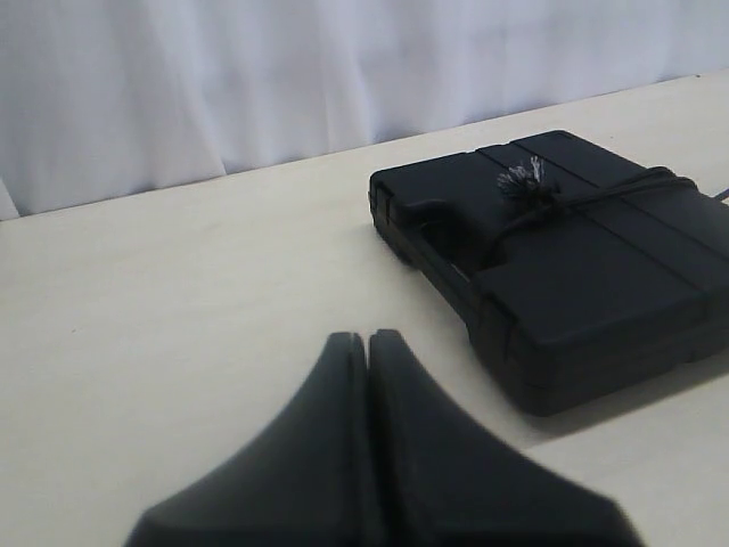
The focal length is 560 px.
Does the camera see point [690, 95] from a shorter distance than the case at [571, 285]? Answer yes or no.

no

